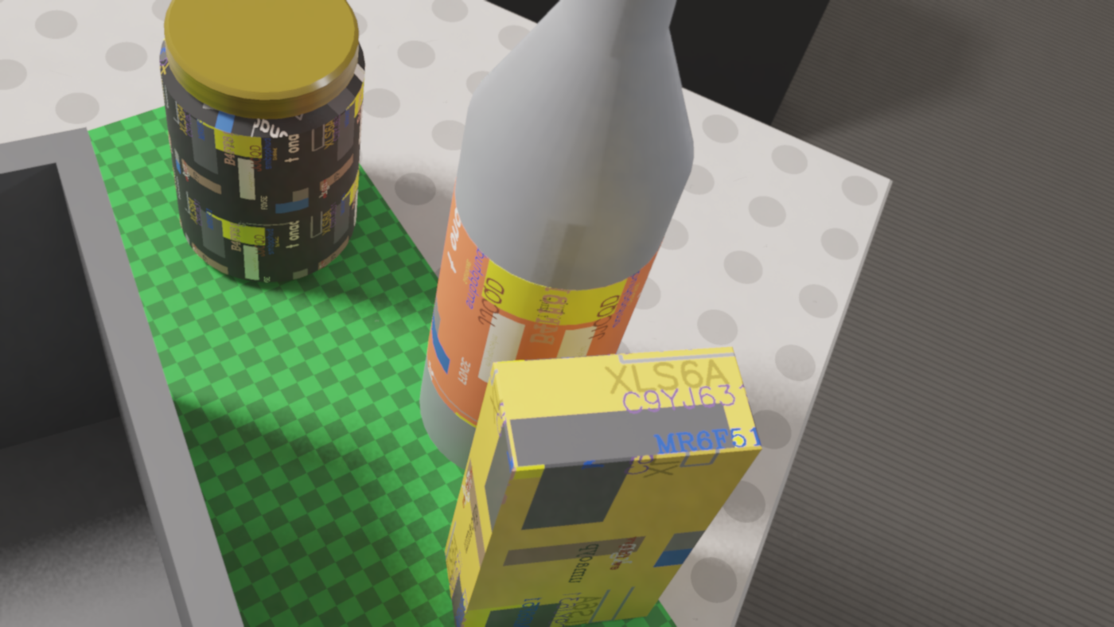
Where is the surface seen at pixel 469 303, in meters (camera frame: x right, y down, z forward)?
(-0.031, -0.004, 0.442)

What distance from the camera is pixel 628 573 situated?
464 mm

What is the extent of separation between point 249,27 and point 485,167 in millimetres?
153

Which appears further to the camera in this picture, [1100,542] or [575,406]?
[1100,542]

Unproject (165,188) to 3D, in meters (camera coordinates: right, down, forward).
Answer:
(-0.187, -0.060, 0.589)

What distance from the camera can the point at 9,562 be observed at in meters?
0.478

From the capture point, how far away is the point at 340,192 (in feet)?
1.766

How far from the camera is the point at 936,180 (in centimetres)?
188.4

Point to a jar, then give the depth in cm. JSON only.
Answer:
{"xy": [264, 130], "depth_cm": 48.0}

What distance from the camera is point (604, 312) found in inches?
17.05

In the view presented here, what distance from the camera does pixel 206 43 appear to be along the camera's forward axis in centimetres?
47.5

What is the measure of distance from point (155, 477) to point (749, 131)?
0.430 metres

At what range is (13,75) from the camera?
0.610 m

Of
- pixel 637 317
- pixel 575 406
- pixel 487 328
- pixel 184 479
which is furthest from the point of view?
pixel 637 317

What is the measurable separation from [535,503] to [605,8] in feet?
0.505

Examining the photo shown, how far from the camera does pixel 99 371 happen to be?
0.485 m

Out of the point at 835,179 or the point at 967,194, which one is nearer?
the point at 835,179
